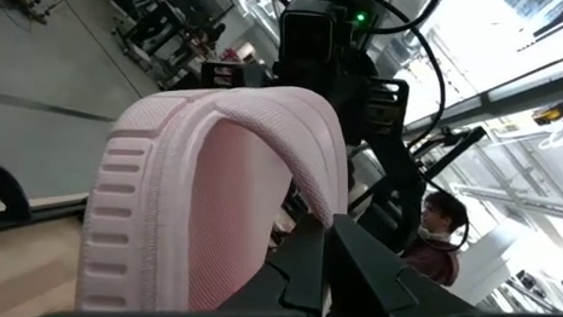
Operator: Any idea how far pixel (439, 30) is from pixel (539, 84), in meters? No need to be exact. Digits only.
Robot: 1.9
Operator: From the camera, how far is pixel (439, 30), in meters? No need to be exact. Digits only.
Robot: 3.6
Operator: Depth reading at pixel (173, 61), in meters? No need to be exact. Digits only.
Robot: 6.1
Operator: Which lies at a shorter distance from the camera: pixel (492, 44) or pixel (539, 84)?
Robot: pixel (539, 84)
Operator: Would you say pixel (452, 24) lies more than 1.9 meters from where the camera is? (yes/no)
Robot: yes
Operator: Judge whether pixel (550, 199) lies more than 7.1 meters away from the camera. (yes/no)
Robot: no
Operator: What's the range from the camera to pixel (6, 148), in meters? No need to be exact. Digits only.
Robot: 2.3
